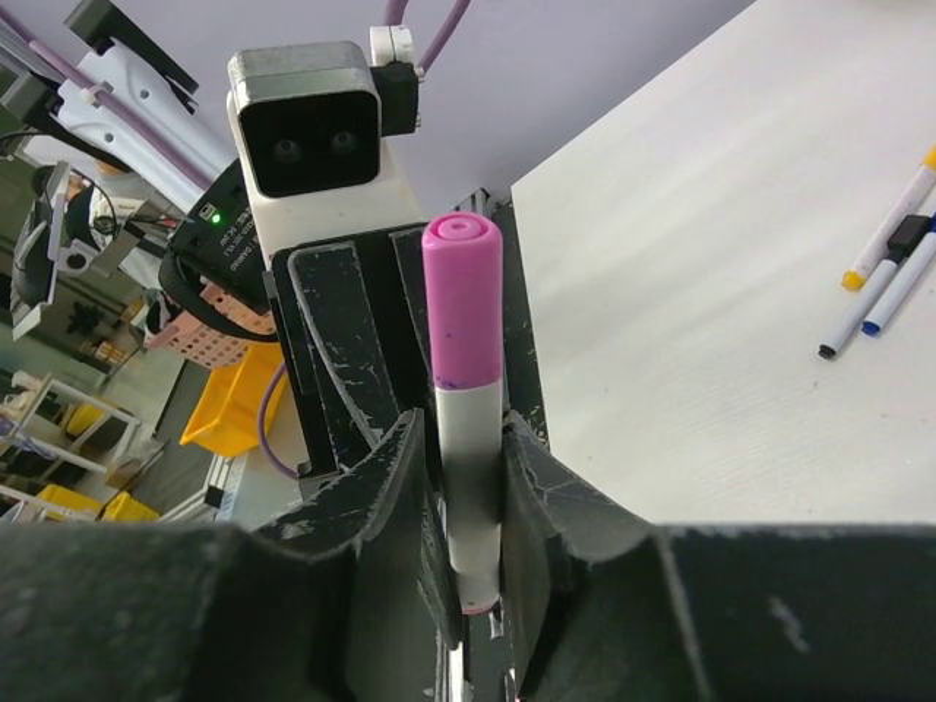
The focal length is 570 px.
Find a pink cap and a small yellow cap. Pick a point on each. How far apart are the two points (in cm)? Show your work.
Pink cap: at (462, 249), depth ≈ 9.7 cm
Small yellow cap: at (853, 281), depth ≈ 35.5 cm
Difference across the image ≈ 24.4 cm
Depth difference = 35.5 - 9.7 = 25.8 cm
Total distance = √(difference across the image² + depth difference²) = √(24.4² + 25.8²) = 35.5 cm
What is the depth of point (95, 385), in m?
4.537
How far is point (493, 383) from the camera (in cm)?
11.3
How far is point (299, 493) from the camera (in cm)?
68.5
